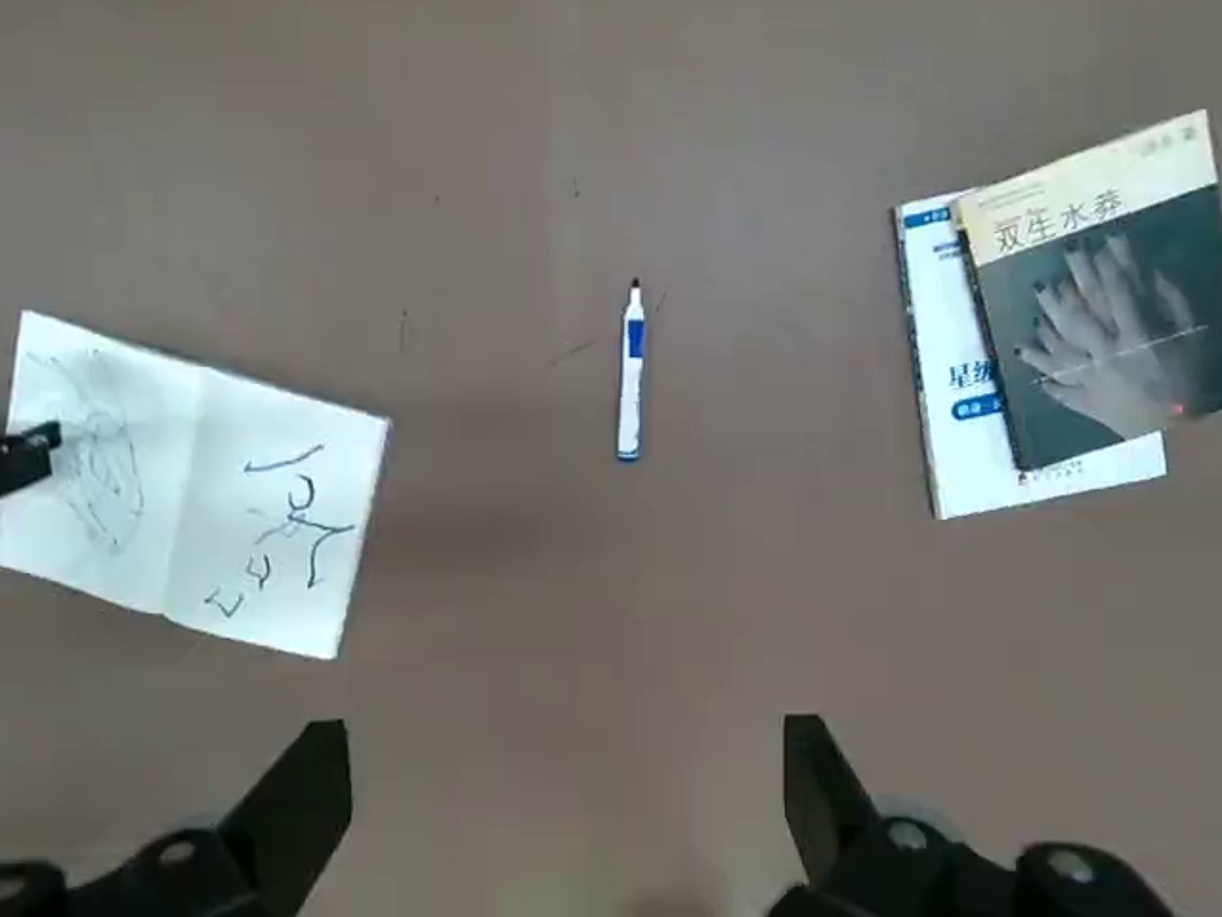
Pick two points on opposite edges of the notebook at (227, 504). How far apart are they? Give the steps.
True span: about 25.4 cm
Endpoints: (51, 451), (362, 545)
Span in the image = sqrt((362 - 51)^2 + (545 - 451)^2) = 325 px
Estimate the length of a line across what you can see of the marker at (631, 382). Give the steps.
True span: about 13.6 cm
Endpoints: (628, 461), (635, 280)
Span in the image = sqrt((635 - 628)^2 + (461 - 280)^2) = 181 px
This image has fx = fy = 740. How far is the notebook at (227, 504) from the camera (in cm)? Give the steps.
Depth = focal length * true span / span in the image = 740 * 25.4 / 325 = 57.8 cm
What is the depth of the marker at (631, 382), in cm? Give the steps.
Depth = focal length * true span / span in the image = 740 * 13.6 / 181 = 55.6 cm
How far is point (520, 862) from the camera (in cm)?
65.6
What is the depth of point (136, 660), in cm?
62.3
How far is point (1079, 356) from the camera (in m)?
0.530
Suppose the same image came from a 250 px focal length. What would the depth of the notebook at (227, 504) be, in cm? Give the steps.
Depth = focal length * true span / span in the image = 250 * 25.4 / 325 = 19.5 cm
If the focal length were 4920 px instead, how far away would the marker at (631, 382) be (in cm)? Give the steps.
Depth = focal length * true span / span in the image = 4920 * 13.6 / 181 = 369.7 cm
